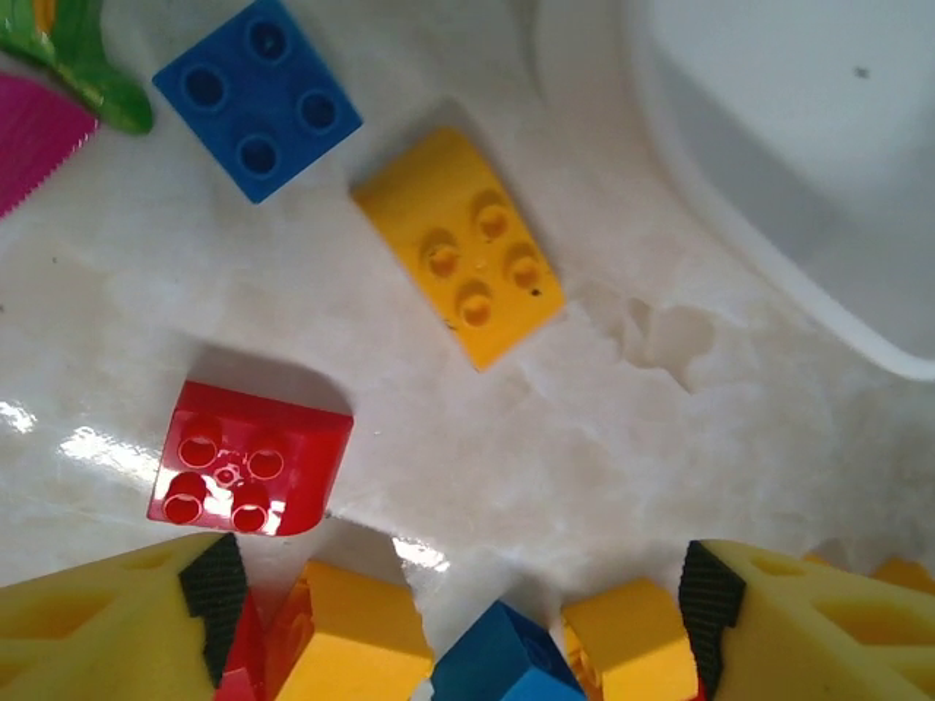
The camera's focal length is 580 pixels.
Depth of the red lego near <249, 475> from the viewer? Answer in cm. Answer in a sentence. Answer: The red lego near <249, 475> sits 14.6 centimeters from the camera.
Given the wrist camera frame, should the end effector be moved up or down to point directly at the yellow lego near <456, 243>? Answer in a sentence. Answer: For the jaws to point directly at the yellow lego near <456, 243>, the camera frame direction is up.
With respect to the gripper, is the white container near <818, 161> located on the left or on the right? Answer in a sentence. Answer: Horizontally, the white container is offset from the gripper to the right.
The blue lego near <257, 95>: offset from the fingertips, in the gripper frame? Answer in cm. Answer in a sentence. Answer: In the end effector's own frame, reaching the blue lego near <257, 95> takes a move of 4.4 centimeters left, 6.8 centimeters up and 6.3 centimeters forward.
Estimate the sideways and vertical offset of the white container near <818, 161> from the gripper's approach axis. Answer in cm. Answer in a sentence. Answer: The alignment correction needed for the white container near <818, 161> in gripper coordinates is 11.9 centimeters right and 4.7 centimeters up.
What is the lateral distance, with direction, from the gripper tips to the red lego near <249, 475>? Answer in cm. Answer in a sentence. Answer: I need to move sideways to line up with the red lego near <249, 475>, and the move is 5.4 centimeters left.
